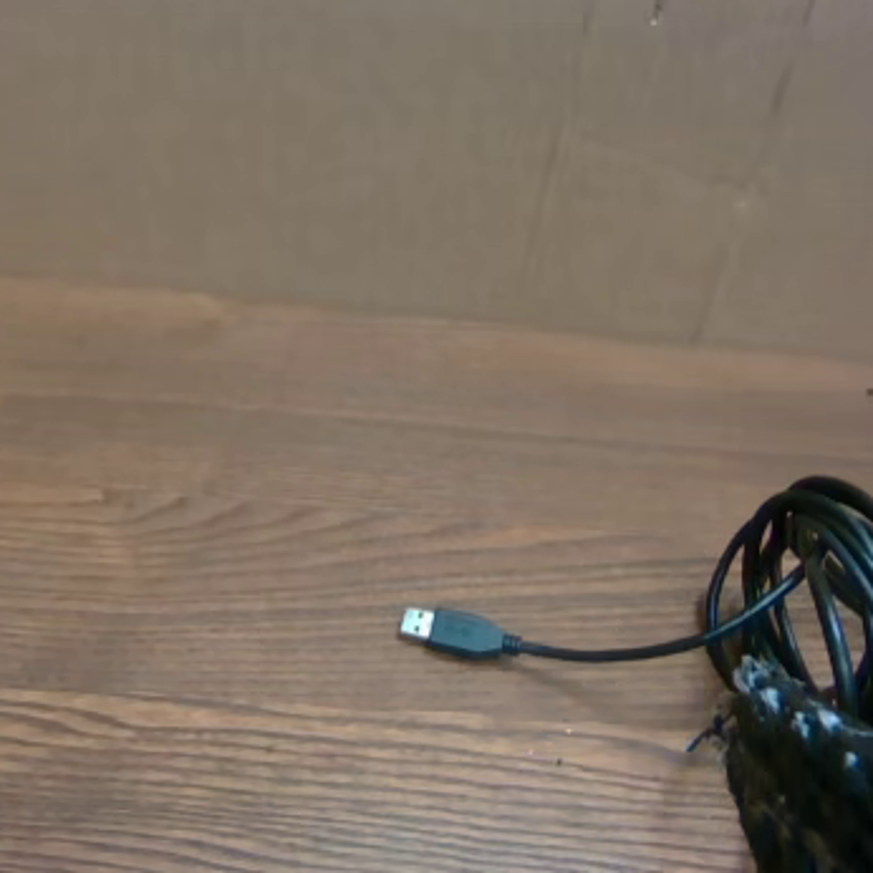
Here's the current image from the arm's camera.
How long is a straight line from the fingertips to the small connector at (460, 634)?
A: 158mm B: 244mm C: 66mm D: 102mm
B
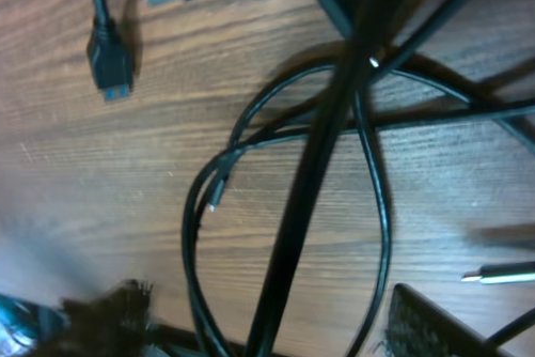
How long is a straight line from the fingertips to the black plug at (109, 52)?
A: 119mm B: 285mm C: 184mm
A
